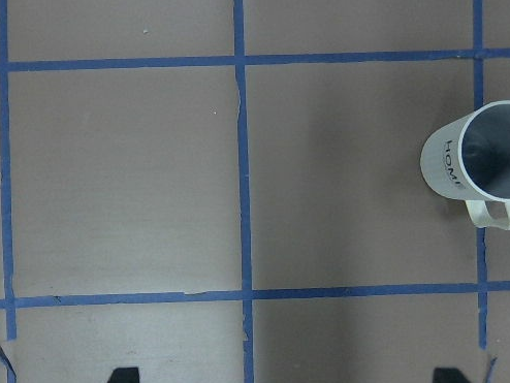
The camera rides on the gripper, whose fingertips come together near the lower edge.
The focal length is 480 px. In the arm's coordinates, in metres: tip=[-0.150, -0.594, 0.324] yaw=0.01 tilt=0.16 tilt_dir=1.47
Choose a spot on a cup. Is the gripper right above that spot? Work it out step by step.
Cup: at (496, 154)
Spot straight below the gripper: (255, 278)
Gap right in the picture: about 0.238 m
Gap up in the picture: about 0.119 m
Picture right, in the arm's axes = (cos(yaw), sin(yaw)) = (cos(0.01), sin(0.01)) = (1.000, 0.010)
Picture up, in the arm's axes = (-sin(yaw), cos(yaw)) = (-0.010, 1.000)
Move = gap right * picture right + gap up * picture up = 0.238 * (1.000, 0.010) + 0.119 * (-0.010, 1.000) = (0.237, 0.121) m
New position = tip + move = (-0.150, -0.594) + (0.237, 0.121) = (0.087, -0.473) m
Length of the move = sqrt(0.237^2 + 0.121^2) = 0.266 m
Lined up (within 0.02 m)? 0.266 >= 0.02, so no
